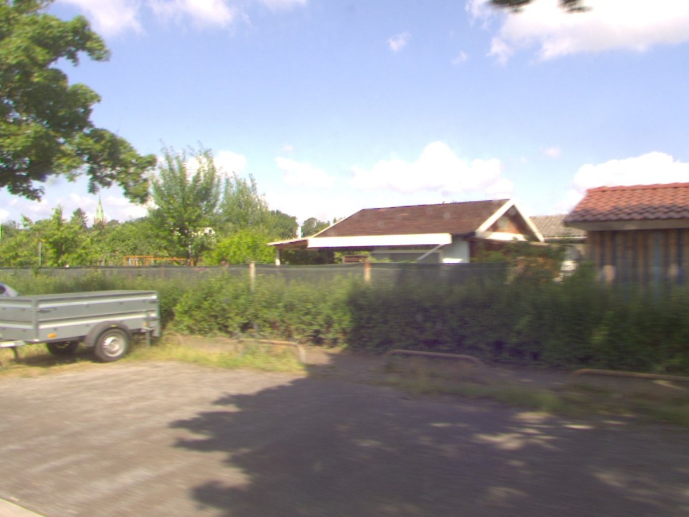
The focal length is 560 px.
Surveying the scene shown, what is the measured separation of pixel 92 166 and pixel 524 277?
835 centimetres

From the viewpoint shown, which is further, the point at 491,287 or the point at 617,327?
the point at 491,287

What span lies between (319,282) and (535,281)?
4.56 m

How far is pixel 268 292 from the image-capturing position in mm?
11919

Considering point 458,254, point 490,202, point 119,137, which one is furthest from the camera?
point 490,202

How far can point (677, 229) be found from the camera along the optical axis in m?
9.50

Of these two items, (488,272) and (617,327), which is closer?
(617,327)

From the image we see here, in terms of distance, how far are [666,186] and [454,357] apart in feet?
23.2

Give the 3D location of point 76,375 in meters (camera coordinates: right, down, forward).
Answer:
(-3.72, 1.59, 8.27)

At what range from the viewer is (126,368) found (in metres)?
8.82

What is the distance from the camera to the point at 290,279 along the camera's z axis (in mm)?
12476

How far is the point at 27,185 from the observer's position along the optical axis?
37.1 feet

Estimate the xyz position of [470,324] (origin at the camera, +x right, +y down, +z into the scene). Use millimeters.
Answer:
(2083, 1058, 9096)

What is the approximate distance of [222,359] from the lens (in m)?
9.17

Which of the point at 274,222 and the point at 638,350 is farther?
the point at 274,222

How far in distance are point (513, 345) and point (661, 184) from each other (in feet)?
18.9

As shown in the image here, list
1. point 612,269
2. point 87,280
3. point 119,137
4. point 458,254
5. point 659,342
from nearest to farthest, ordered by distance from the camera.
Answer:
point 659,342 < point 612,269 < point 119,137 < point 458,254 < point 87,280

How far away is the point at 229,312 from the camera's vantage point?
12.5m

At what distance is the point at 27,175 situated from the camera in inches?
458

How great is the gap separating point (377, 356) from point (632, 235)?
17.0 ft

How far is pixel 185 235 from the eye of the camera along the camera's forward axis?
64.8 ft

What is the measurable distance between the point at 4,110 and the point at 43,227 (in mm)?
22426

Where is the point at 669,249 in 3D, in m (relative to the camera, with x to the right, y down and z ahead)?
(5.87, -0.15, 9.61)
